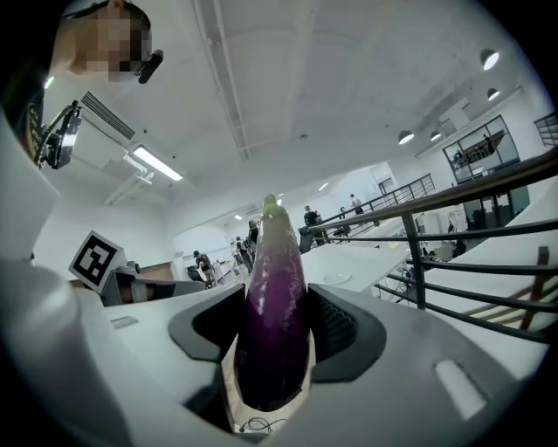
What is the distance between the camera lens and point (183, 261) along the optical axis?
12.528 feet

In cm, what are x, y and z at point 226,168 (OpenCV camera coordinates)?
(-158.0, -164.7, 365.1)

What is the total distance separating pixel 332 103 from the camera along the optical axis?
2481mm

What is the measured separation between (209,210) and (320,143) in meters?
4.090

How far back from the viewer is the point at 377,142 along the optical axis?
155.48 inches

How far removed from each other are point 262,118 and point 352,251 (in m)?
3.125

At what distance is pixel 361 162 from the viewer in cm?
405.8

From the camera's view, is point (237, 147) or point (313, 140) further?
point (313, 140)

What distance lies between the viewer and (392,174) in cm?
472.4

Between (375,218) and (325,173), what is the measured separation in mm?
3471

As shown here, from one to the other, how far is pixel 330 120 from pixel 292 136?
1.221 m

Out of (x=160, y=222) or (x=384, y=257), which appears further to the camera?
(x=160, y=222)

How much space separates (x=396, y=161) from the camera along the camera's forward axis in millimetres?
4678

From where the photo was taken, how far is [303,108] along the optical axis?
250.4 centimetres

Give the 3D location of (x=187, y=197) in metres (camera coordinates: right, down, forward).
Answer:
(-2.861, -0.800, 3.590)

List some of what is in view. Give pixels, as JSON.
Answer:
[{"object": "eggplant", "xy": [274, 333]}]

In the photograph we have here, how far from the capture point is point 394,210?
2.428 ft

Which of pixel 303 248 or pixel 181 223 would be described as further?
pixel 181 223
